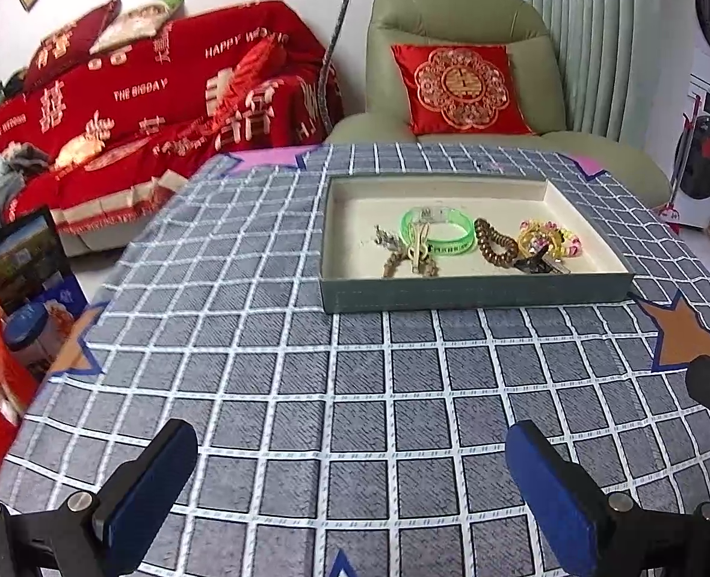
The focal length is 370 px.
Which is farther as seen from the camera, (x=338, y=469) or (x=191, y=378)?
(x=191, y=378)

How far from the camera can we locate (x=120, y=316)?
0.31m

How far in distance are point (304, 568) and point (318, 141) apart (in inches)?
40.07

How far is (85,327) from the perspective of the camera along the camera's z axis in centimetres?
29.5

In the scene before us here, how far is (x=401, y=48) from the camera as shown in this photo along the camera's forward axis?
3.579 feet

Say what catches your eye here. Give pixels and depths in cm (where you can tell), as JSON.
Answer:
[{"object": "brown coil hair tie", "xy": [494, 249]}, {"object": "green bangle", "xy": [434, 234]}, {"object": "shallow green tray", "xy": [472, 293], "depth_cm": 28.5}, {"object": "dark clip", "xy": [541, 265]}, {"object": "grey checked cloth", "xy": [346, 372], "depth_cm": 25.4}]

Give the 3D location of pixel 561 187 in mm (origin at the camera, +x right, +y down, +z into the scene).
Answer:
(319, -162, 498)

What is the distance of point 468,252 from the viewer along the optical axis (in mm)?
354

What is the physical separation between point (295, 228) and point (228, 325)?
0.16m

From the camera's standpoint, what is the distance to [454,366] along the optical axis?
253 millimetres

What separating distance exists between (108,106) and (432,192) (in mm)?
1779

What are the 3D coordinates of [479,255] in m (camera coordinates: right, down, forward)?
(0.121, -0.033, 0.349)

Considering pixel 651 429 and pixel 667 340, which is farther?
pixel 667 340

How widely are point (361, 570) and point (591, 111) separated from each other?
154.7 cm

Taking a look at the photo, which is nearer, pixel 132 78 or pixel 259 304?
pixel 259 304

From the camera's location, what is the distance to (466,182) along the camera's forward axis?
0.44m

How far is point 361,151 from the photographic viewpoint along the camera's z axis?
61.0cm

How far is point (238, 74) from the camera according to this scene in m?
1.05
